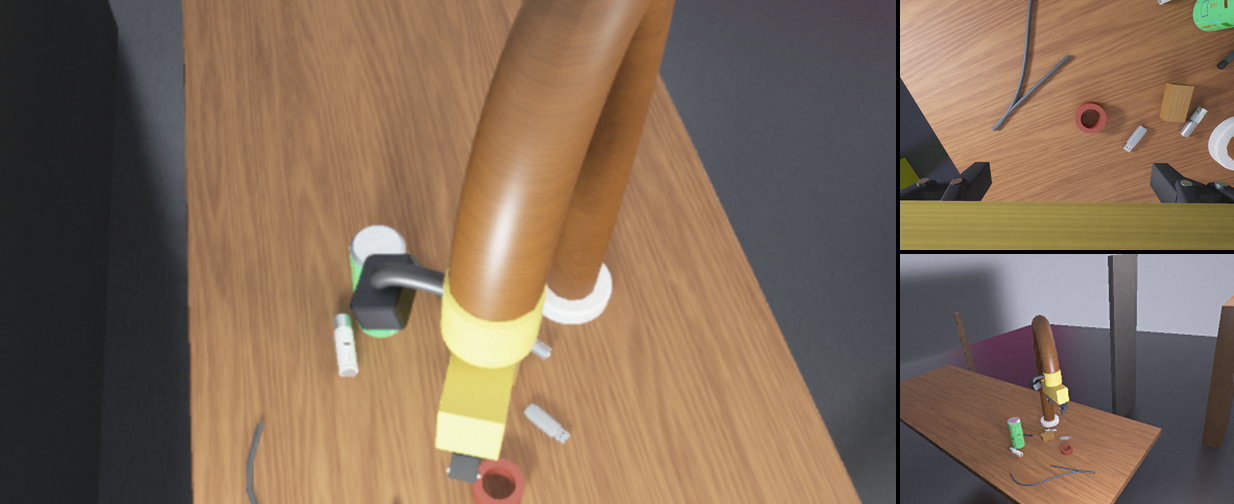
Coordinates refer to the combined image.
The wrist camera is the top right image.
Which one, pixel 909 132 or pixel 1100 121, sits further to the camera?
pixel 909 132

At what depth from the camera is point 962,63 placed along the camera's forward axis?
330 millimetres

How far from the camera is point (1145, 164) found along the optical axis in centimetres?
36.6

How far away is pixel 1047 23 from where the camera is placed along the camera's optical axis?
30.5 centimetres

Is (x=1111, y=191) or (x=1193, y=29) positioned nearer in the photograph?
(x=1193, y=29)

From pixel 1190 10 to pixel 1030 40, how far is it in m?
0.229

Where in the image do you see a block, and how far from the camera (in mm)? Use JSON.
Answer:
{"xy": [1176, 102], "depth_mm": 305}

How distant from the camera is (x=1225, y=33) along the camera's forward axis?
0.296m

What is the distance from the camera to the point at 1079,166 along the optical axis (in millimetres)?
375

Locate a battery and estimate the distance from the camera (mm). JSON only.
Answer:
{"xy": [1193, 121], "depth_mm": 324}

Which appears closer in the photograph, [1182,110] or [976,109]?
[1182,110]

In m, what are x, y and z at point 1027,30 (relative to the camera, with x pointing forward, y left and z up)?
(0.304, 0.057, 0.138)

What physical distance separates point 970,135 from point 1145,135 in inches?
11.87

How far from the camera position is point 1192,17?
0.959 feet

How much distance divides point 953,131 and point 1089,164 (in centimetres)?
24.7

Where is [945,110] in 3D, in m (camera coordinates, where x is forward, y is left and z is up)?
(0.356, 0.207, 0.025)

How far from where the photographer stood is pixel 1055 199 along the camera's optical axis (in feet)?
1.309

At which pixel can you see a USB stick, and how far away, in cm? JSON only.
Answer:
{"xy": [1135, 138], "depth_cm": 34.2}

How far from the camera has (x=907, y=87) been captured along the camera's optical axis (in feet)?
1.140

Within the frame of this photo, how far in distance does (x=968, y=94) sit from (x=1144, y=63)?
0.285 metres
